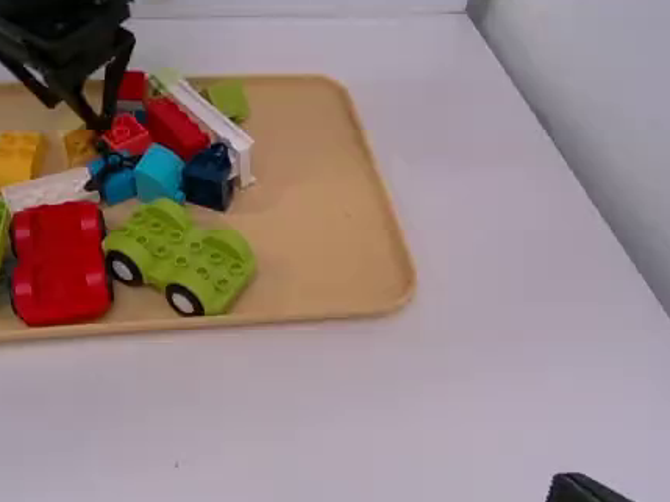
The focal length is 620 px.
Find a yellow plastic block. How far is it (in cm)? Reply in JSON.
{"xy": [17, 154], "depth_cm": 45.9}
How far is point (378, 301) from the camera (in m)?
0.417
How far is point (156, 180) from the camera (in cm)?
43.8
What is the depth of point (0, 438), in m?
0.344
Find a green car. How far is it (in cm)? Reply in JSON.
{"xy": [202, 268], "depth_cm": 39.5}
